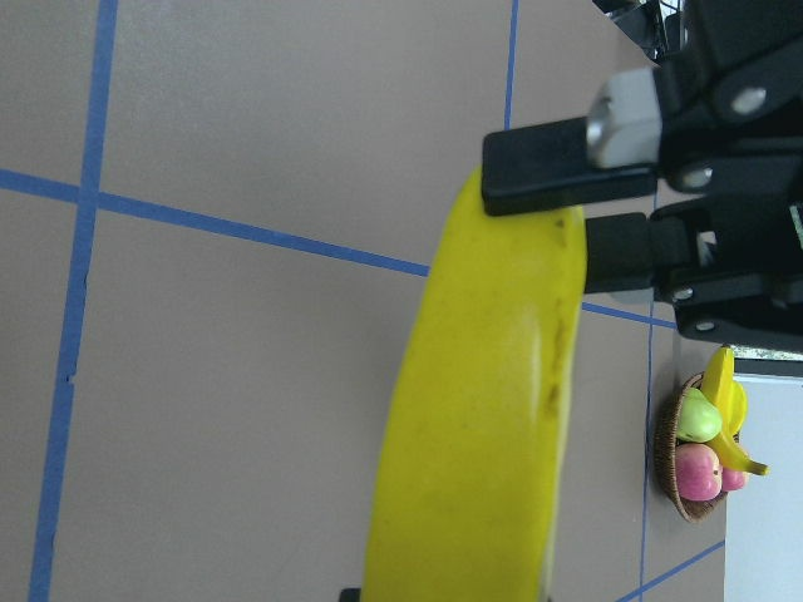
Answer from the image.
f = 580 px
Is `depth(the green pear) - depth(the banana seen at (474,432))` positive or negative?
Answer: positive
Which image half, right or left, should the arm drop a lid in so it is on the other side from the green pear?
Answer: left
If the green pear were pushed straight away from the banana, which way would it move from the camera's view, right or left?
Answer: right
